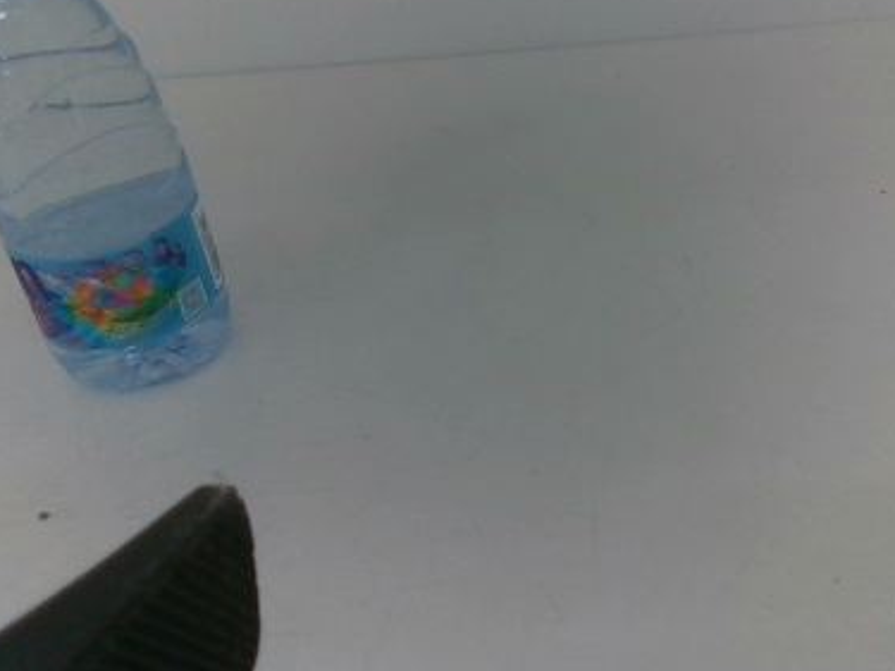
Operator: How far to the left or right of where the gripper is pointing is the blue label located at (113, 302)?
Robot: From here, 14 cm left.
Operator: Say whether the bottle located at (77, 151) is less than 13 cm from the pincer tips. Yes or no?
Robot: No
Operator: With 10 cm more along my pointing direction, would I still be short of the blue label located at (113, 302)? Yes or no?
Robot: Yes
